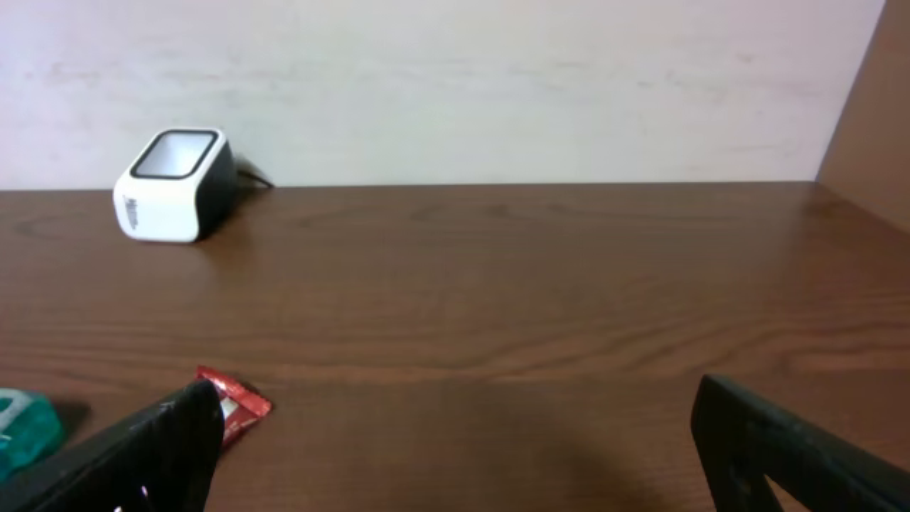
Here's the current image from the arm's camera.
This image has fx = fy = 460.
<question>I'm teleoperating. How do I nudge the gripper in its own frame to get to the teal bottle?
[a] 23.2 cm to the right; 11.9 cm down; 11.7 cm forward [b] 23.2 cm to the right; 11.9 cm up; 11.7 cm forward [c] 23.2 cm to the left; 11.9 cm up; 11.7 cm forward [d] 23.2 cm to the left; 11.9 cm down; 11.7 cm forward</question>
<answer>d</answer>
